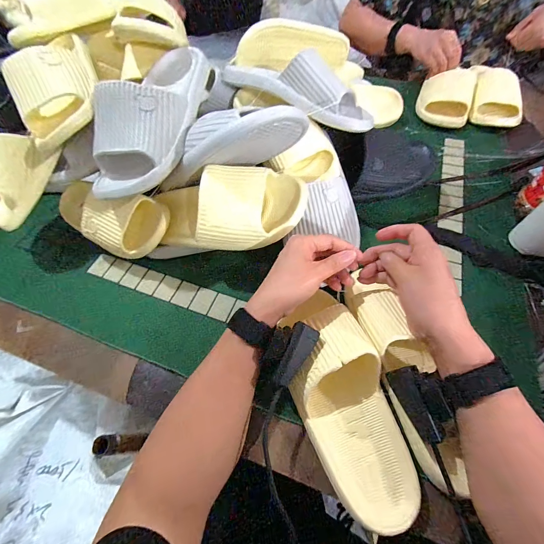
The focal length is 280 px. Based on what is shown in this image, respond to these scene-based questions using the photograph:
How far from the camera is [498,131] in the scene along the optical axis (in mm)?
620

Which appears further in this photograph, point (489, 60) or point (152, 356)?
point (489, 60)

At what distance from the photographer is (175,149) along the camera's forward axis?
0.372 meters

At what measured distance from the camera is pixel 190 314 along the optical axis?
0.408m

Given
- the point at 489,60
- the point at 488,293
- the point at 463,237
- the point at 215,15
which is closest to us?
the point at 488,293

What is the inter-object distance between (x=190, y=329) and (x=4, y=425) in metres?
0.399

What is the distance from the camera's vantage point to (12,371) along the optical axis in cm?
49.1

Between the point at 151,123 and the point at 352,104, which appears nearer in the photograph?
the point at 151,123

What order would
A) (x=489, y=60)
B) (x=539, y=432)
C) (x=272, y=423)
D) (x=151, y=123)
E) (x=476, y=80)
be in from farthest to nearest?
(x=489, y=60) > (x=476, y=80) > (x=151, y=123) > (x=272, y=423) > (x=539, y=432)

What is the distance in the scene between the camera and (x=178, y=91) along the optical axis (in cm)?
40.3

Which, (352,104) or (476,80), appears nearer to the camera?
(352,104)

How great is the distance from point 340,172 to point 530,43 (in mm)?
632

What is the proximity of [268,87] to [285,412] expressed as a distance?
1.516ft

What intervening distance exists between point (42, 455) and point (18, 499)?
0.064 meters

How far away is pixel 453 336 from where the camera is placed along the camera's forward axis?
26.8cm

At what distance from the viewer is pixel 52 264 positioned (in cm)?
45.9

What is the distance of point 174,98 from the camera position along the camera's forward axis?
380 mm

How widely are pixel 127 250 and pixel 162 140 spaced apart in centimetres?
16.2

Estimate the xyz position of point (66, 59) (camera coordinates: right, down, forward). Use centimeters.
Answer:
(-28.0, -29.0, 38.7)

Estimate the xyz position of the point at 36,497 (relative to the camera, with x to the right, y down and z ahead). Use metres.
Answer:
(-0.394, 0.378, 0.474)

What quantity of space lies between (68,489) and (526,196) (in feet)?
3.019

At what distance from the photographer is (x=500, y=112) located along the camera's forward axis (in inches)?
24.16

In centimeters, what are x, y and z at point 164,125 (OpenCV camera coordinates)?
(-13.8, -18.8, 36.5)
